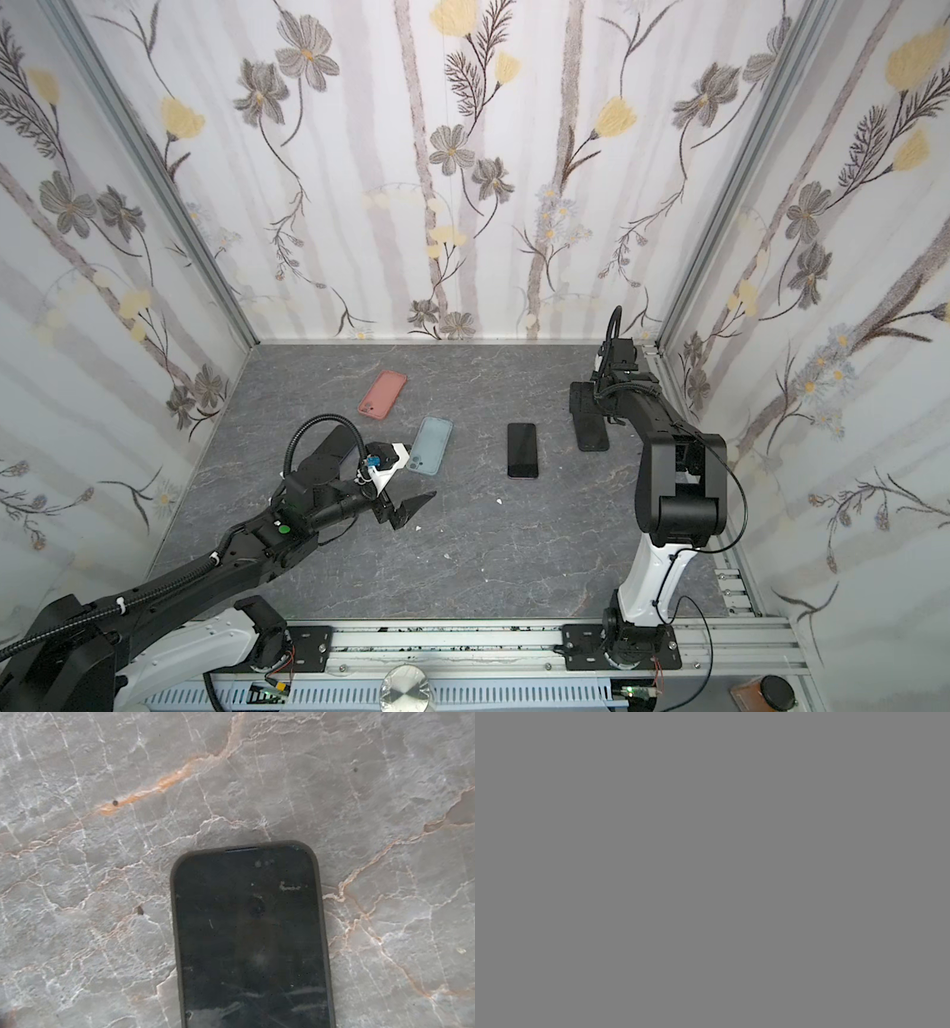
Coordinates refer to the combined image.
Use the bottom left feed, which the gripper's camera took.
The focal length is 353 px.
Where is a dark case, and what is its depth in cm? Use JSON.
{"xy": [257, 1014], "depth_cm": 17.2}
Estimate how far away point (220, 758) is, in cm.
19.1
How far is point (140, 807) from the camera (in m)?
0.19
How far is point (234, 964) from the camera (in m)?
0.17
